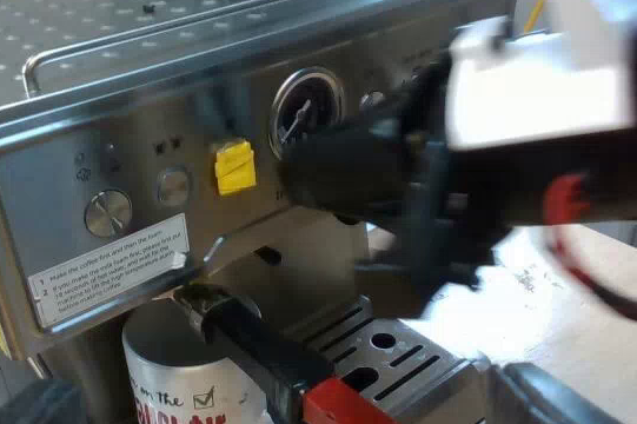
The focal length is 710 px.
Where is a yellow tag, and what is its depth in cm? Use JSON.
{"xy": [234, 165], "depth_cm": 30.5}
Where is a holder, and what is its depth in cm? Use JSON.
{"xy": [201, 300], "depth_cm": 35.1}
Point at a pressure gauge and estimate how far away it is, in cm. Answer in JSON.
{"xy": [307, 106], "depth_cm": 32.2}
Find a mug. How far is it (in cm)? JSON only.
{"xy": [184, 406], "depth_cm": 39.8}
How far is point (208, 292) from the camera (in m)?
0.35
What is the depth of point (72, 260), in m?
0.27
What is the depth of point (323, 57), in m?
0.32
